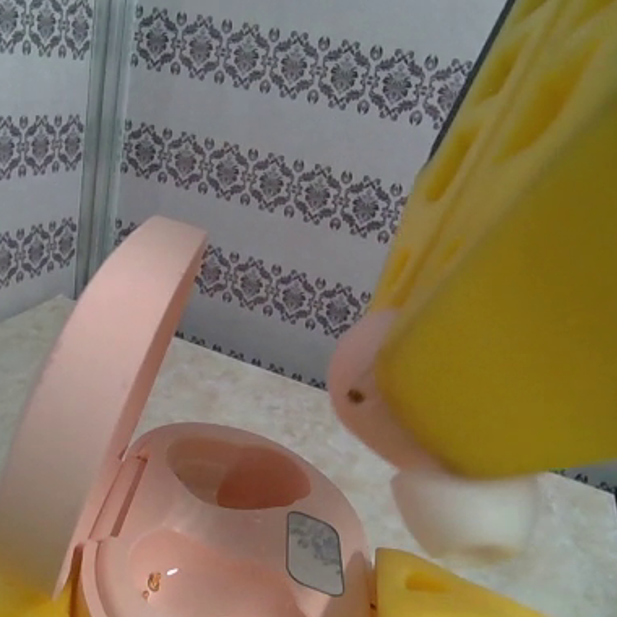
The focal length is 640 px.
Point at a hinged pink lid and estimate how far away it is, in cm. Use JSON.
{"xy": [94, 400], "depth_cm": 6.6}
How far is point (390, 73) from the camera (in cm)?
68.0
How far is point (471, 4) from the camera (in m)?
0.626
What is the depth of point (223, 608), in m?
0.078
